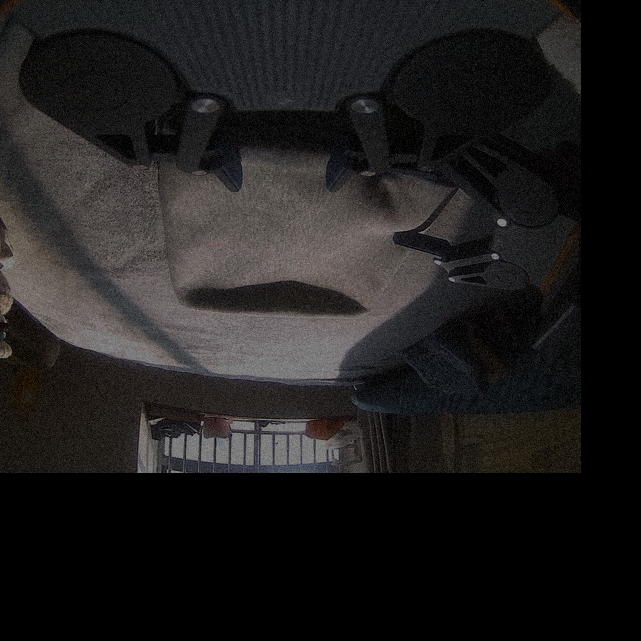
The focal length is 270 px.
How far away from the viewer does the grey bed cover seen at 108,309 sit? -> 0.46 metres
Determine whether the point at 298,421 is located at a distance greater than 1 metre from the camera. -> yep
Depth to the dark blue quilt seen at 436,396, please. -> 0.73 metres
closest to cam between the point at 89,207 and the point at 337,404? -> the point at 89,207
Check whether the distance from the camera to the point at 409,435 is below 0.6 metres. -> nope
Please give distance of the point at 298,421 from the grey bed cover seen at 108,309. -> 1.83 metres
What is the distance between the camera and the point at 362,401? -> 0.97 metres
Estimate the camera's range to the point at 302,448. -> 1.98 metres
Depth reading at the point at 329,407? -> 1.62 metres
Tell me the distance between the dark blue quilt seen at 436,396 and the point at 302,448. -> 1.85 metres
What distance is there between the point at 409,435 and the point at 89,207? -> 2.04 metres
